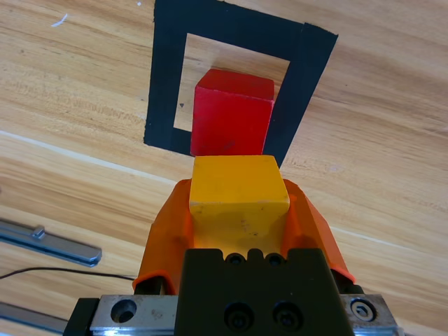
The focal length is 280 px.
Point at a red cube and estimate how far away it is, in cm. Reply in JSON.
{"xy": [231, 119], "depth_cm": 14.1}
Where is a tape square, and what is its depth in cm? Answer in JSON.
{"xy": [164, 84], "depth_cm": 17.8}
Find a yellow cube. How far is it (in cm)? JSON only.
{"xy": [238, 192], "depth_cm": 11.6}
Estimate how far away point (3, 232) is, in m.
0.276
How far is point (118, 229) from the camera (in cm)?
26.6
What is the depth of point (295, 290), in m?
0.070
